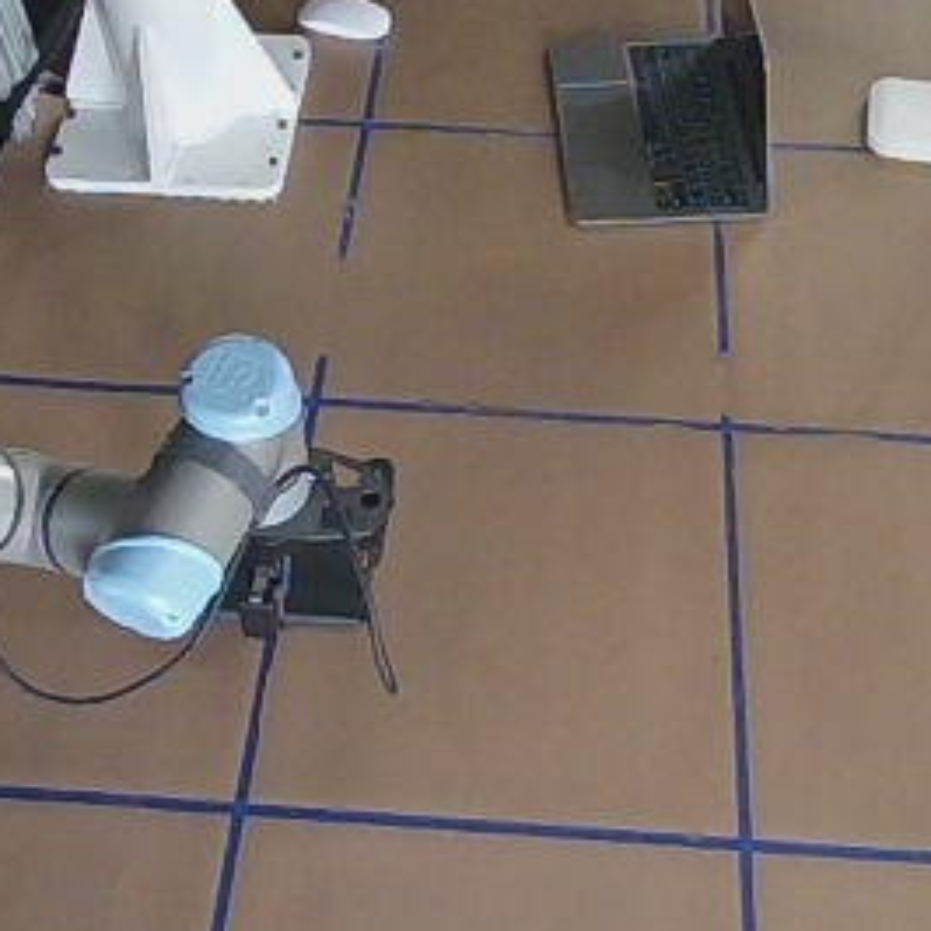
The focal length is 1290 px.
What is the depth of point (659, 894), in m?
0.984
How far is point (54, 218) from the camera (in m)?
1.397
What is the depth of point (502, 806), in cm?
102.5
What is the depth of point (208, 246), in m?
1.368
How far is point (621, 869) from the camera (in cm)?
99.6
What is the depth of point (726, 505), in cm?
118.8
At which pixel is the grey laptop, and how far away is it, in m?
(652, 131), 1.466 m
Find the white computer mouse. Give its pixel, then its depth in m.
(330, 15), 1.567 m
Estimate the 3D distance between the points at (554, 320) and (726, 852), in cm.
55.3
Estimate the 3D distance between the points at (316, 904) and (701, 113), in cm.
96.4
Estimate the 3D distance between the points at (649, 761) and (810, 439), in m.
0.365
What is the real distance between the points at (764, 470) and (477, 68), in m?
0.641
